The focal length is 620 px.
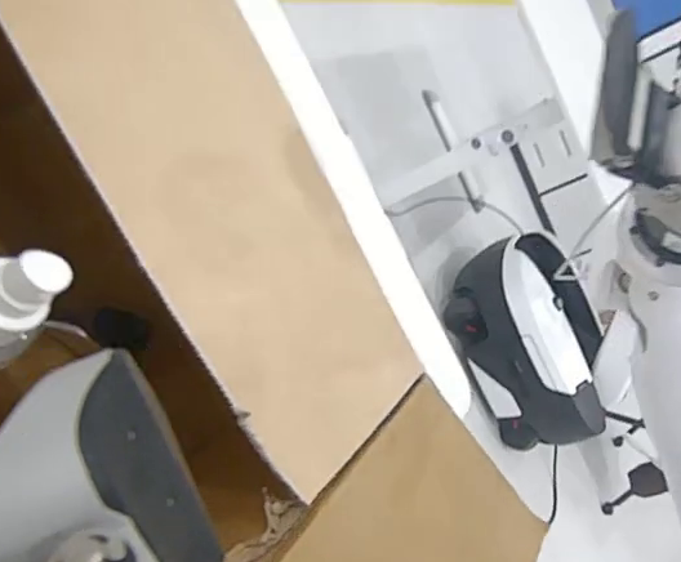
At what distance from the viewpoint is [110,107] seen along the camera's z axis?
0.24m

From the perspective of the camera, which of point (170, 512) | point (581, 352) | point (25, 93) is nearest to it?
point (170, 512)

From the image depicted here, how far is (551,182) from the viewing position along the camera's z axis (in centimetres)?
302.0

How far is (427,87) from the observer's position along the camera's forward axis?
2500 millimetres

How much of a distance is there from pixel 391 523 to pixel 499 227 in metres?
2.40

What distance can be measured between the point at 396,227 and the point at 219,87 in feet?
5.51

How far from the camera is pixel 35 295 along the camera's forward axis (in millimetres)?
218

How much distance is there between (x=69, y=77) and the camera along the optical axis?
0.24 metres

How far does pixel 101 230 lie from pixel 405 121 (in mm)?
2036

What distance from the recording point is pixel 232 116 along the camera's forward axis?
0.952ft

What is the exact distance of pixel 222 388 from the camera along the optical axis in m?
0.24

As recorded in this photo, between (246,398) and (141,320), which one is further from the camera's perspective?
(141,320)

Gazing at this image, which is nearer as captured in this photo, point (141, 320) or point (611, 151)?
point (611, 151)

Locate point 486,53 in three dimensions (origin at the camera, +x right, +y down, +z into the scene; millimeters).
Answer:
(723, -1121, 3132)

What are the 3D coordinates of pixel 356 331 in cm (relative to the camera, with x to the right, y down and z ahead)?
(0.8, 2.5, 30.3)

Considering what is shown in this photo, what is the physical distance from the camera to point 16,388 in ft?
1.08

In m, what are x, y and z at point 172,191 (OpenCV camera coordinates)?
(-0.062, -0.033, 0.252)

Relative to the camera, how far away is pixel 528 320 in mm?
1803

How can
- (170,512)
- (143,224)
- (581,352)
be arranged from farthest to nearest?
(581,352)
(143,224)
(170,512)

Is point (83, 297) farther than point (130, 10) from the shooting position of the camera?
Yes

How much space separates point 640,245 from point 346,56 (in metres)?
1.90

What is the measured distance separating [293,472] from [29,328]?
0.348 feet

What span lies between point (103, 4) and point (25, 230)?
0.15m
